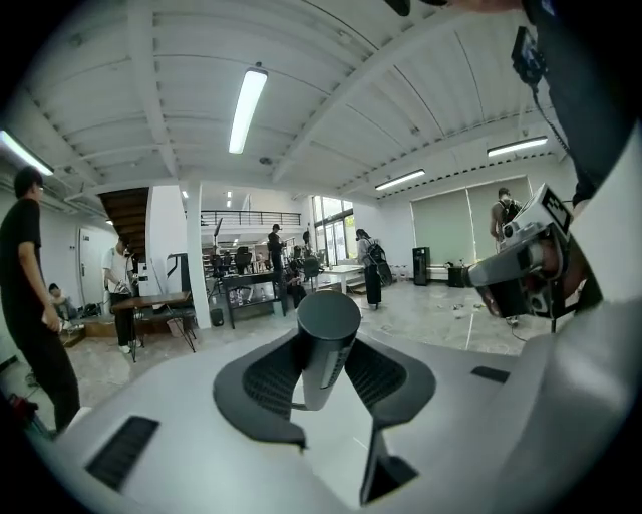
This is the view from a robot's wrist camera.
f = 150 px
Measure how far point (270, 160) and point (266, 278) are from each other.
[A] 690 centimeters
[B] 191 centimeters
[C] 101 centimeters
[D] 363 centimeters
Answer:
B
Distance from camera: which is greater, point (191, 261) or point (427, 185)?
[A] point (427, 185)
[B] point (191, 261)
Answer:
A
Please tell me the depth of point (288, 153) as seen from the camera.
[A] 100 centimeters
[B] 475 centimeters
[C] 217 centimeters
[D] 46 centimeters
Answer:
C
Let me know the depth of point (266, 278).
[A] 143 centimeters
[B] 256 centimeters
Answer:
B
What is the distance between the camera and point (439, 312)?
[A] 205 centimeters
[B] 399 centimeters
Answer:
A
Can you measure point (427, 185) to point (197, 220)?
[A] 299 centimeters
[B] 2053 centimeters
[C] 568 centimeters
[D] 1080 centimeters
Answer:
C
